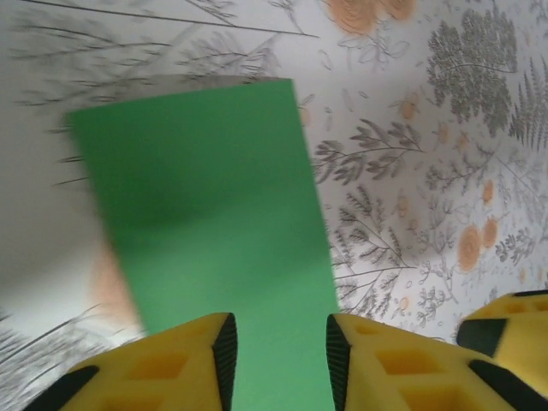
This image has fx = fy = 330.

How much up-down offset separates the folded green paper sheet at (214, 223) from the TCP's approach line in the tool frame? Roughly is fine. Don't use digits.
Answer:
up five millimetres
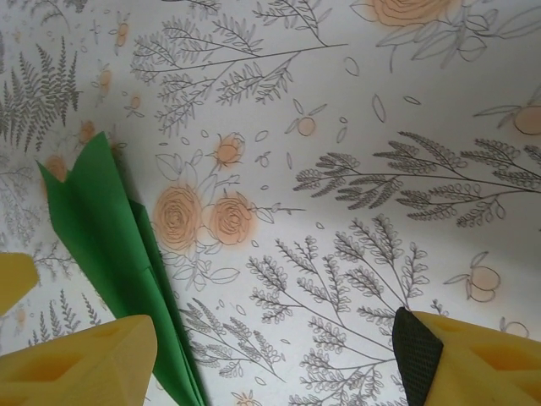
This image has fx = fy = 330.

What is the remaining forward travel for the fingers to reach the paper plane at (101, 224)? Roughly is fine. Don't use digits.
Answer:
one hundred twenty-seven millimetres
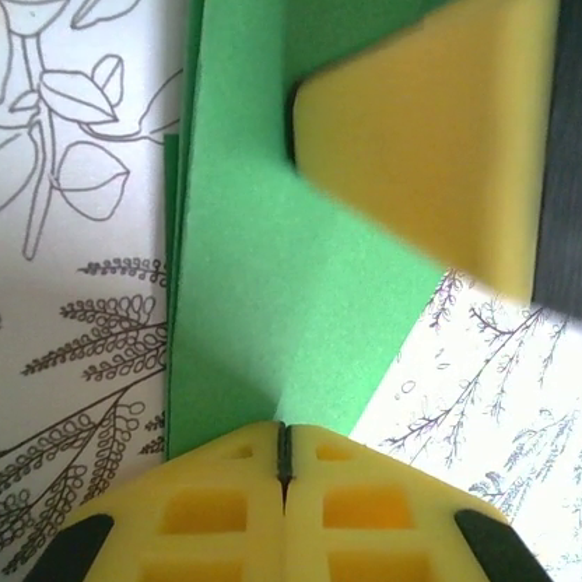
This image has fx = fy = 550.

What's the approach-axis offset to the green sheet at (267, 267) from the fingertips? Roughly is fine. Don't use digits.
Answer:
six millimetres
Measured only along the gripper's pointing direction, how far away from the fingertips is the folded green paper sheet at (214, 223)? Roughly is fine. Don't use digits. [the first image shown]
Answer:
fifty-three millimetres
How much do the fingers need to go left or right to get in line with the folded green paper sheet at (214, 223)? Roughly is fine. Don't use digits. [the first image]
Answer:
left twenty-eight millimetres
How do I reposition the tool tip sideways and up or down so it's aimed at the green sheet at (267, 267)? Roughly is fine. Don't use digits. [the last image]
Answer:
left two millimetres / up thirty-three millimetres
